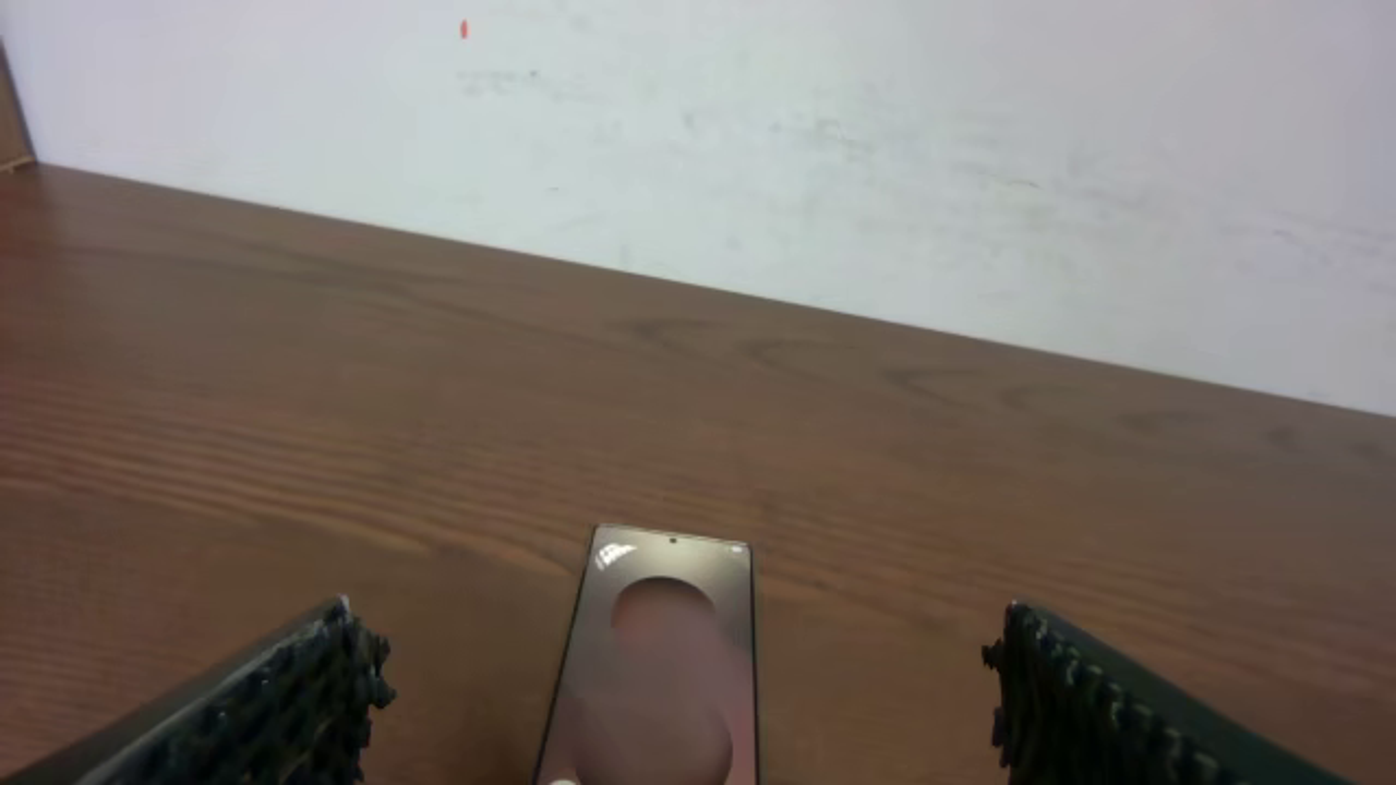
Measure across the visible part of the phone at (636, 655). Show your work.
Actual size ≈ 8.0 cm
Edges: (563, 655), (755, 655)
Size in pixels = 755 - 563 = 192 px
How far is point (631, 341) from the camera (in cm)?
50.6
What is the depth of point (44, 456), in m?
0.316
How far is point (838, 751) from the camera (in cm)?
27.0
